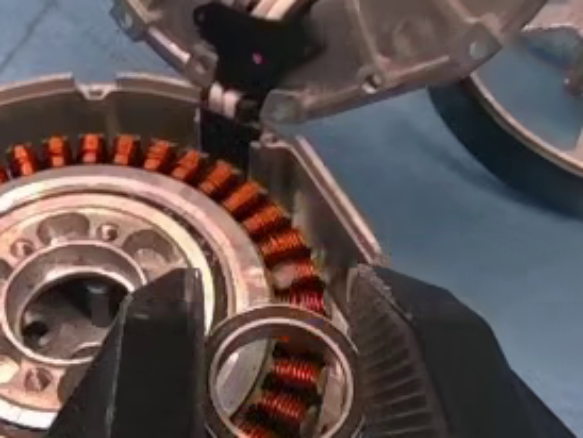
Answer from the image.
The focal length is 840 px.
Estimate depth: the point at 284,126. (Unit: centimetres) Roughly is fine.
15cm.
Estimate depth: the point at 184,230. (Unit: centimetres) Roughly is fine.
14cm.
Estimate depth: the point at 205,115. (Unit: centimetres) Roughly is fine.
15cm.
Estimate depth: the point at 201,228. (Unit: centimetres) Roughly is fine.
14cm.
